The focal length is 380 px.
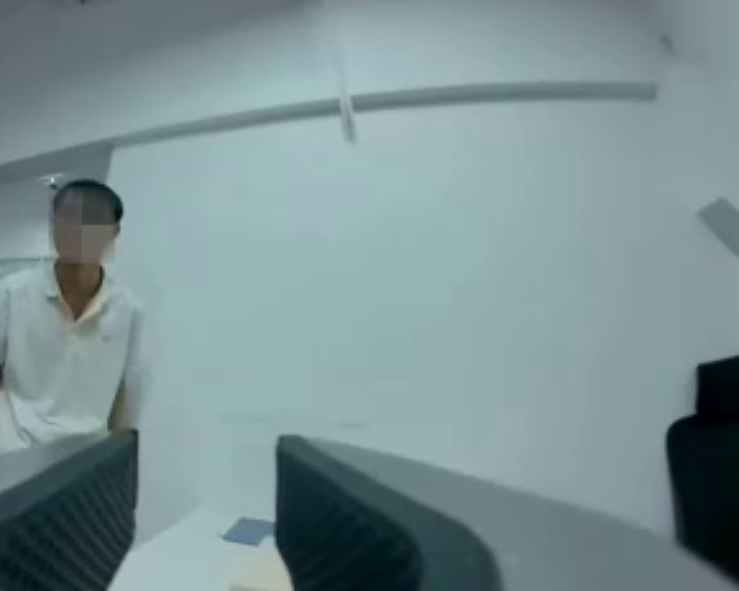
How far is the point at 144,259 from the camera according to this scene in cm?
123.2

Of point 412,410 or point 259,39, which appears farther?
point 259,39

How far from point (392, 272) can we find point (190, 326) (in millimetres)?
680

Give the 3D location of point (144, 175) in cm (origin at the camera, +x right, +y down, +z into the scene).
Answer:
(-88.8, -48.9, 131.8)

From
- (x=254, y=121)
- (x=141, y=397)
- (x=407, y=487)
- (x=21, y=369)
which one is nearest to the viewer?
(x=407, y=487)

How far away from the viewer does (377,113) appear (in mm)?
1386

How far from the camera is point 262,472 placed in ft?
3.573

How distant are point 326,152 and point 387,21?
0.676m

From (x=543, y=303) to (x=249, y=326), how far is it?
0.906 metres

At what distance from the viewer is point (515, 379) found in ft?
3.869

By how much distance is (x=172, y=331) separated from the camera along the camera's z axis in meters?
1.178

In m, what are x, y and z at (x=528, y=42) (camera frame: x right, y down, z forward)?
(0.699, -0.949, 1.409)

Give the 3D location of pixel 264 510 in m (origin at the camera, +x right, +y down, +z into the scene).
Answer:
(-0.265, 0.643, 1.063)

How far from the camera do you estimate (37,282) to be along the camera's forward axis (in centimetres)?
75.7

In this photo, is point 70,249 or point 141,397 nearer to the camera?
point 70,249

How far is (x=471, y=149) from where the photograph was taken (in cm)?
135.7

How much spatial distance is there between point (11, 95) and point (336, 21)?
198.7 cm

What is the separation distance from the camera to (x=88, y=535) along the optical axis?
0.251 feet

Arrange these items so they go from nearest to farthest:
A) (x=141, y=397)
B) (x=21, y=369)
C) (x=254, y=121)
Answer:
(x=21, y=369) → (x=141, y=397) → (x=254, y=121)

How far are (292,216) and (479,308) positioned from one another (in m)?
0.659

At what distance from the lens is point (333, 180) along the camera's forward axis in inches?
51.87

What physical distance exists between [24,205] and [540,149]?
184.12 inches

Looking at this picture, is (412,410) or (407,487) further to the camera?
(412,410)
